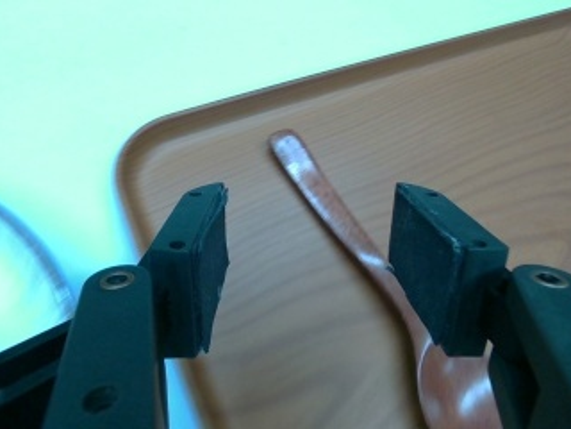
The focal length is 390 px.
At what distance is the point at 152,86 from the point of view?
0.691ft

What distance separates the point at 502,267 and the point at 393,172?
0.422ft

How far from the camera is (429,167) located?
0.679 feet

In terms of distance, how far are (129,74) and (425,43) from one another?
0.636 ft

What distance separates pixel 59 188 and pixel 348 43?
0.630ft

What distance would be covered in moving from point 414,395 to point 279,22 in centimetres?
22.9

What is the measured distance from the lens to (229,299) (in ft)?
0.514

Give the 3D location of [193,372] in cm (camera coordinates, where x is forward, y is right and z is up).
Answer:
(13.7, -3.3, -5.6)

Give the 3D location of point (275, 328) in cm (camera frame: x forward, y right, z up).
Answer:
(15.4, -0.4, -4.5)

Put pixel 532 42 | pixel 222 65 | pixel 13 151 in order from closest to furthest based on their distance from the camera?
pixel 13 151 < pixel 222 65 < pixel 532 42

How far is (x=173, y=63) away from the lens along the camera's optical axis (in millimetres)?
221

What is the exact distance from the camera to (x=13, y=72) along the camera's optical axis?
201 millimetres

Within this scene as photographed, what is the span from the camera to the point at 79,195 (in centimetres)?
17.3

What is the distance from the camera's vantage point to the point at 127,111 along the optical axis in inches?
7.87

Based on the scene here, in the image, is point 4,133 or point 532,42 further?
point 532,42

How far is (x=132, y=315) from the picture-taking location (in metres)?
0.063

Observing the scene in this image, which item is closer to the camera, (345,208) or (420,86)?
(345,208)

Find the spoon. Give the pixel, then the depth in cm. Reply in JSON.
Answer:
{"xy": [352, 242], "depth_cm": 17.7}
